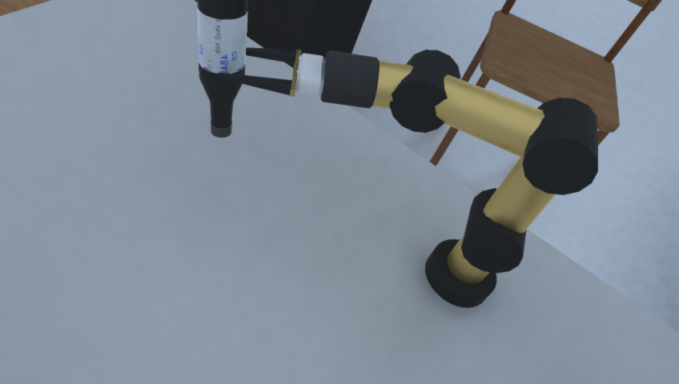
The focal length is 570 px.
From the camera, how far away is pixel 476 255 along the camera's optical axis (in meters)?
0.766

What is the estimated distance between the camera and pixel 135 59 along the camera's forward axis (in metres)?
0.976

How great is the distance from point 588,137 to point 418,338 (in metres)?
0.343

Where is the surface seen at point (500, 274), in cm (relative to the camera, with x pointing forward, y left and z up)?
(90.7, -25.5, -13.0)

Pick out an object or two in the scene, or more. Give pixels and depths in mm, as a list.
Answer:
- bottle (221, 56): 711 mm

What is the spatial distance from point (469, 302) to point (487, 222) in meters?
0.143

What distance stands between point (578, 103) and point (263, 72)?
58.6cm

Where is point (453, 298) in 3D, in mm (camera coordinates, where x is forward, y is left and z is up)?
(822, -164, -153)

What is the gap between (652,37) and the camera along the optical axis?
3455 mm

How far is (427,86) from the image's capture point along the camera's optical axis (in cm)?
72.1

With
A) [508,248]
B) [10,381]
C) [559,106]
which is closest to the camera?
[10,381]

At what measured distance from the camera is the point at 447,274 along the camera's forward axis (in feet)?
2.706

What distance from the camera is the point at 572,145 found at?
2.025ft

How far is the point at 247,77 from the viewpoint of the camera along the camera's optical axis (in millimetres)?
725

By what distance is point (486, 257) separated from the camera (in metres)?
0.762

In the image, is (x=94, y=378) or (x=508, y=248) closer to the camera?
(x=94, y=378)

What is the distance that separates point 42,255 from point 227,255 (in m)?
0.224
